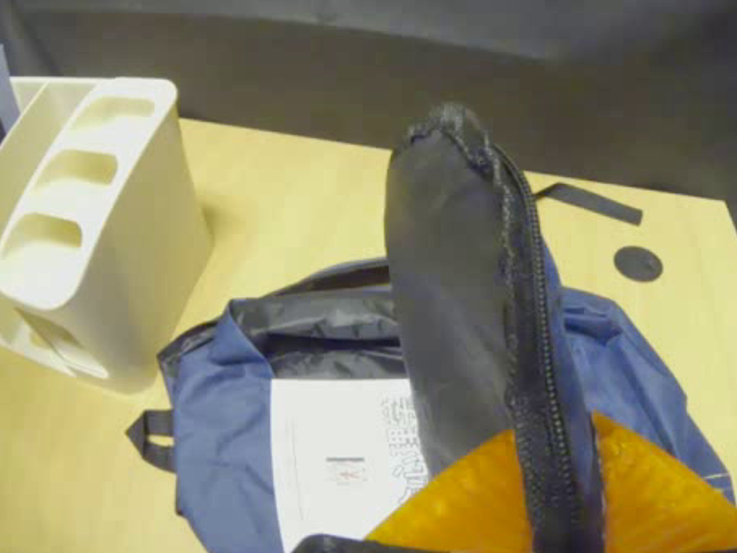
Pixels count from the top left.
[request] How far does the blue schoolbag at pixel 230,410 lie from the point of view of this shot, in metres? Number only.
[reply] 0.392
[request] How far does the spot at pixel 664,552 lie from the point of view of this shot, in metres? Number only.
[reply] 0.072
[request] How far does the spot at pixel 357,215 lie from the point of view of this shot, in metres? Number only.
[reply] 0.621
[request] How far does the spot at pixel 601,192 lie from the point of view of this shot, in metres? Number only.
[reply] 0.627
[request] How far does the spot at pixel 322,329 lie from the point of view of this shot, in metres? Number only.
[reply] 0.416
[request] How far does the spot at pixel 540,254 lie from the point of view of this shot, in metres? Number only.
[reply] 0.125
